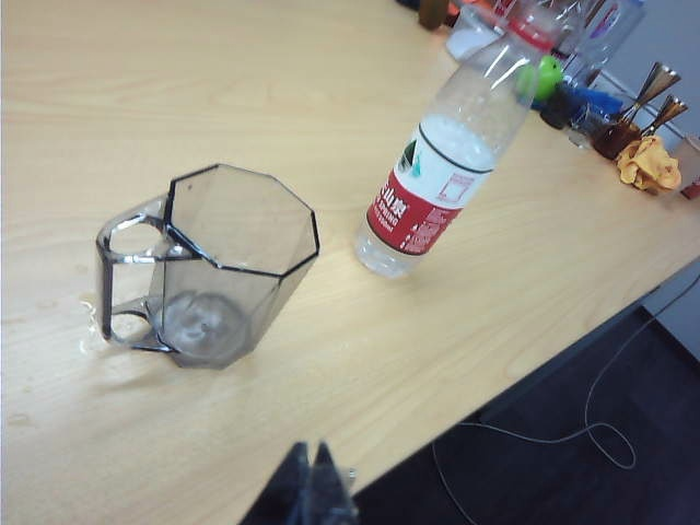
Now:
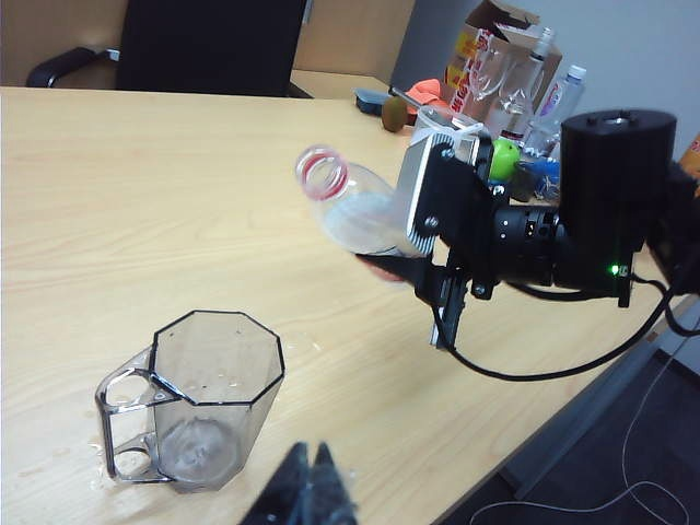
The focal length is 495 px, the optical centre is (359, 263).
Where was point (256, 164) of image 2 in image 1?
[279, 33]
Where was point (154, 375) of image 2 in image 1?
[171, 227]
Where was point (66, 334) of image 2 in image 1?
[57, 177]
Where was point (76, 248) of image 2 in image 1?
[72, 86]
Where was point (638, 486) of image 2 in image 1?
[596, 426]
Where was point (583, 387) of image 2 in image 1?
[600, 323]
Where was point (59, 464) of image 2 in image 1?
[44, 317]
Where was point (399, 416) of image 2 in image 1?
[416, 323]
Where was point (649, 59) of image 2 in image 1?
out of view
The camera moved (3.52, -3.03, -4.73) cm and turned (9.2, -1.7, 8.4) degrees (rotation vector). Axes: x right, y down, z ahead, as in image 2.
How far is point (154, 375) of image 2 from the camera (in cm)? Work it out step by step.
Same point in image 1: (171, 227)
Lens distortion: small
Without the rotation = (171, 227) rotated by (-9.2, 1.7, -8.4) degrees = (189, 333)
Shift in y = 333 - 375 = -42 px
Pixels from centre = 333 - 263 = 70 px
Depth = (focal length * move down - pixels from centre * move ahead) / shift = (495 * (-3.03) - 70 * (-4.73)) / (-42) = (-1499.85 - (-331.1)) / (-42) = -1168.75 / (-42) = 27.8 cm
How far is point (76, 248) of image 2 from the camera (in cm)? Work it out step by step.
Same point in image 1: (72, 86)
Lens distortion: small
Without the rotation = (72, 86) rotated by (-9.2, 1.7, -8.4) degrees = (85, 213)
Shift in y = 213 - 248 = -35 px
Pixels from centre = 213 - 263 = -50 px
Depth = (focal length * move down - pixels from centre * move ahead) / shift = (495 * (-3.03) - (-50) * (-4.73)) / (-35) = (-1499.85 - 236.5) / (-35) = -1736.35 / (-35) = 49.6 cm
